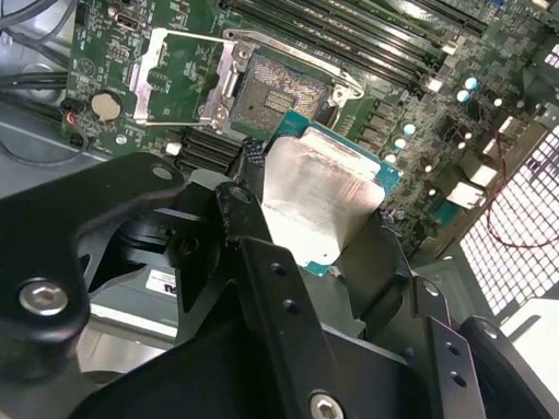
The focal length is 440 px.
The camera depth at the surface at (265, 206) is 14.1 cm.
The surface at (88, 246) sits 7.9 cm from the camera.
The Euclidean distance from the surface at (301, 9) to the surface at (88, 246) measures 24.0 cm.
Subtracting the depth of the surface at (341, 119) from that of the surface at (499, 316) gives -5.1 cm.
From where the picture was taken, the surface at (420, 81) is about 28.8 cm away.
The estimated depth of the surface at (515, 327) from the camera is 24.0 cm.
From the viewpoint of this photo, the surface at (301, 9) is 27.4 cm away.
